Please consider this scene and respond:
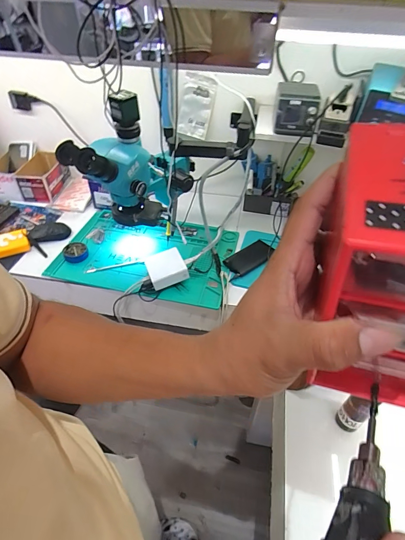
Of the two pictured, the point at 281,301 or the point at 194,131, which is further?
the point at 194,131

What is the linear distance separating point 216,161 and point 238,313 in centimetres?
62.9

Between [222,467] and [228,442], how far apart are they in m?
0.084

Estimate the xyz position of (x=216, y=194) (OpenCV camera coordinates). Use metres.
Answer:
(0.045, -0.249, 1.063)

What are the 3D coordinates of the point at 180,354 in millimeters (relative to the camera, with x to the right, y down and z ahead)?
(-16, 62, 237)

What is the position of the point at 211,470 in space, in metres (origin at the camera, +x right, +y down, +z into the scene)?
(0.032, 0.727, 1.168)

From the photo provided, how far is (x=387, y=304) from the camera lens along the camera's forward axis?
0.463 ft

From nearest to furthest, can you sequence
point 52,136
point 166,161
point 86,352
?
point 86,352 → point 166,161 → point 52,136

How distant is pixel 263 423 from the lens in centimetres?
120.7

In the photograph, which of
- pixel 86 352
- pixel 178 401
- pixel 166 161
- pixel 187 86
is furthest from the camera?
pixel 178 401

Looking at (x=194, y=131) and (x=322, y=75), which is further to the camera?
(x=194, y=131)

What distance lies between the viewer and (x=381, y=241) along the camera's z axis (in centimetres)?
11.1

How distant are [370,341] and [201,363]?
115 mm

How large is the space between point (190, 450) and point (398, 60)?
133.7 cm

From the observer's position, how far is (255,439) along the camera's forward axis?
1.204 metres

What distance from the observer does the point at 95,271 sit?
797mm

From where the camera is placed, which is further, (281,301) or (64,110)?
(64,110)

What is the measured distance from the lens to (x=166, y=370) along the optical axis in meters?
0.238

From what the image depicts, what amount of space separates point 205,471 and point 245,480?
144mm

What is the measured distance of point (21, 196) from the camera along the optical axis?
0.976m

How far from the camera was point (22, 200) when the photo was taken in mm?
988

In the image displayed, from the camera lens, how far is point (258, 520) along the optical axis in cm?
105.5

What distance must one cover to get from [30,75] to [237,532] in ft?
4.902
